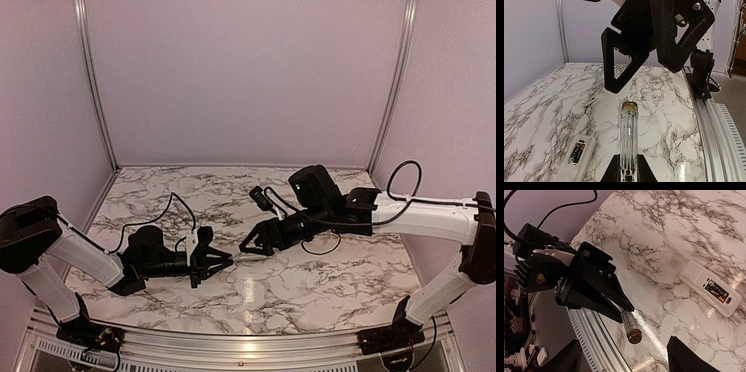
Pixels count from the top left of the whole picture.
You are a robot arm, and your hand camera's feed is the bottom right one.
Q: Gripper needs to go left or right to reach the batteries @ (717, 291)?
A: Right.
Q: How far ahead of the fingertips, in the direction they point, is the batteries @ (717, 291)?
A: About 10.0 cm.
